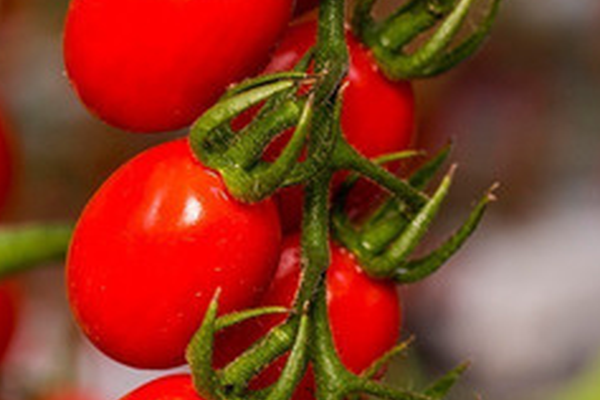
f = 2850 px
A grasp on the oval tomato located at (165, 256) requires a jaw opening of about 2.8 cm.
The actual distance between the red tomato located at (175, 11) and the oval tomato located at (165, 256) is close to 3.4 cm.
